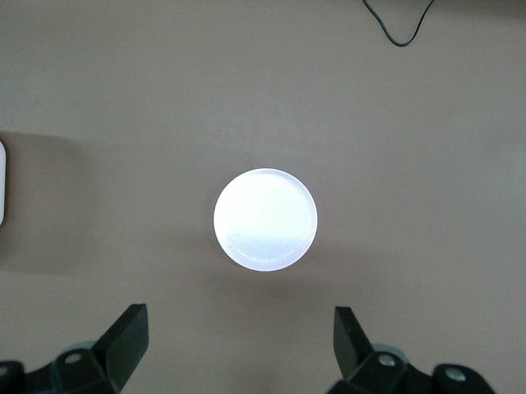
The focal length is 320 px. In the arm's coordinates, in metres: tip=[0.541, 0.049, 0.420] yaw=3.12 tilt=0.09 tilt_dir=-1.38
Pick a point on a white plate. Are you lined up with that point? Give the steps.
White plate: pixel (265, 217)
Where the gripper would land: (261, 223)
Offset right in the picture ≈ 0.009 m
Offset up in the picture ≈ 0.012 m
Picture right, in the arm's axes = (cos(yaw), sin(yaw)) = (cos(3.12), sin(3.12)) = (-1.000, 0.022)
Picture up, in the arm's axes = (-sin(yaw), cos(yaw)) = (-0.022, -1.000)
Move = offset right × picture right + offset up × picture up = 0.009 × (-1.000, 0.022) + 0.012 × (-0.022, -1.000) = (-0.009, -0.012) m
Goal = tip + move = (0.541, 0.049) + (-0.009, -0.012) = (0.532, 0.037) m
Length of the move = √((-0.009)² + (-0.012)²) = 0.015 m
Lined up (within 0.02 m)? 0.015 < 0.02, so yes
